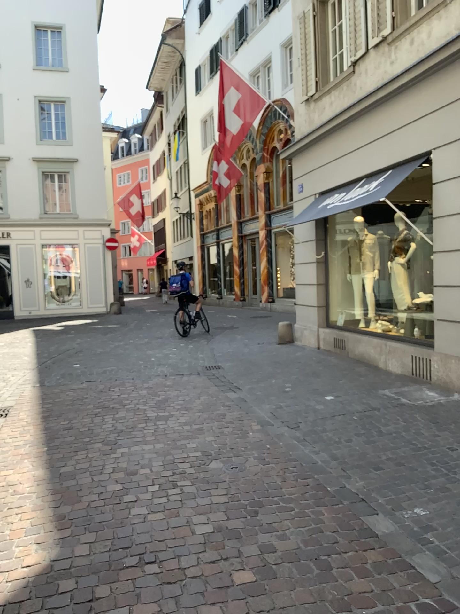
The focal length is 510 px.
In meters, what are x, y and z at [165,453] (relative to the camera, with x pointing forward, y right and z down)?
(4.36, -0.56, 1.26)

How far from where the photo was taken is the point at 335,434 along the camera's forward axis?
4.74 m

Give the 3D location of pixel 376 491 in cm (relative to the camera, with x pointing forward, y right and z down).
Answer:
(356, 101, 129)

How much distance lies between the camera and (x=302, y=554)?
280 cm

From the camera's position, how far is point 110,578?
2611mm

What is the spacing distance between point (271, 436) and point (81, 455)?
1691 mm

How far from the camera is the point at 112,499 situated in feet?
11.5

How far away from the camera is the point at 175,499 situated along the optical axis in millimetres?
3473

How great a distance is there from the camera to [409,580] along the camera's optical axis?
2568 millimetres

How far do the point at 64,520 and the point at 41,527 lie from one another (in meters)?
0.14

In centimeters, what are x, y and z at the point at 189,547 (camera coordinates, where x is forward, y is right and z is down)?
(287, -23, 135)

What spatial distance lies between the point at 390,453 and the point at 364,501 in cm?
91

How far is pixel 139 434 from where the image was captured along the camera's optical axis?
491 cm

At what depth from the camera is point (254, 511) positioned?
3.30 metres

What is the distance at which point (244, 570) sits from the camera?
264 cm
